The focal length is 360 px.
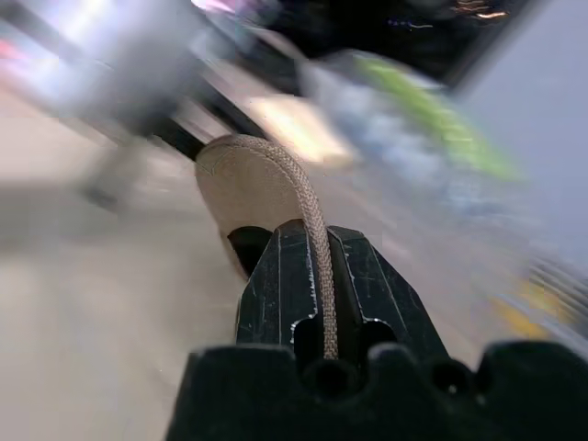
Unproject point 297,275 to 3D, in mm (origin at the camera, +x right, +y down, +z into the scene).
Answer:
(2, 11, 71)

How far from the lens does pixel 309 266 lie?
7.3 centimetres

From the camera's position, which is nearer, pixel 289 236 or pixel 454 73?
pixel 289 236

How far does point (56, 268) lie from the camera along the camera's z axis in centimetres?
22.4

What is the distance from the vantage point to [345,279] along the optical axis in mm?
71

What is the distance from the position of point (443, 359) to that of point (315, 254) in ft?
0.102

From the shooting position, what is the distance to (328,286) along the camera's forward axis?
2.94 inches

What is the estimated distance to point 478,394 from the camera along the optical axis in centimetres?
5.3

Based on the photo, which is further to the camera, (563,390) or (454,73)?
(454,73)

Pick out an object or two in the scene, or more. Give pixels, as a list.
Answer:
- cap [266, 179]

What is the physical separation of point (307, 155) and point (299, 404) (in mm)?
423

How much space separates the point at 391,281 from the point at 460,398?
24 millimetres

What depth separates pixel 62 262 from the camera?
228 millimetres

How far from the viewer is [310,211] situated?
86 millimetres

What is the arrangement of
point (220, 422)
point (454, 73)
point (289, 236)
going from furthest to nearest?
point (454, 73)
point (289, 236)
point (220, 422)

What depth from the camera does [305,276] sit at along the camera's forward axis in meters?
0.071

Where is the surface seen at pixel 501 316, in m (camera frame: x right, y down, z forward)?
(0.226, 0.103, 0.383)

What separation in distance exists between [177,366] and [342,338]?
176mm
